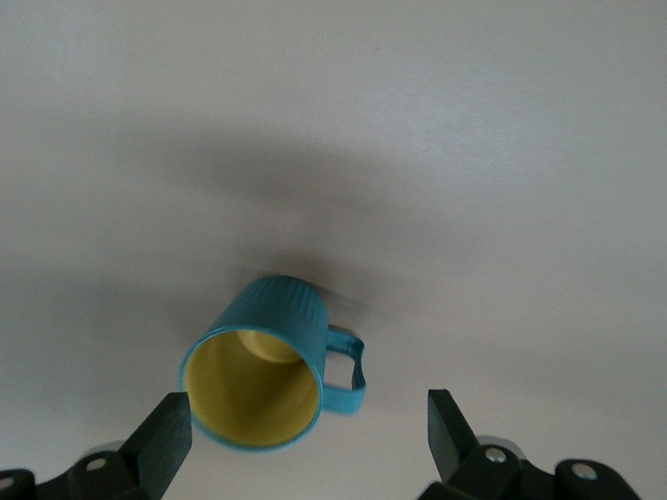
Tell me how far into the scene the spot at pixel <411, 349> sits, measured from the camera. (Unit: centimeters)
31.5 cm
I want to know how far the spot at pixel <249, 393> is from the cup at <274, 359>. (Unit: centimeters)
4.3 cm
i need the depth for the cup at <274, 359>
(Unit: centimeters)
32.3 cm
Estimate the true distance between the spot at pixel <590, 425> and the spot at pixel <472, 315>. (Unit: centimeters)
13.9 cm
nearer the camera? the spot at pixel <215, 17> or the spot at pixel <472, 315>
the spot at pixel <215, 17>
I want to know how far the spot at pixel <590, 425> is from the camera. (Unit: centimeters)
32.2 cm
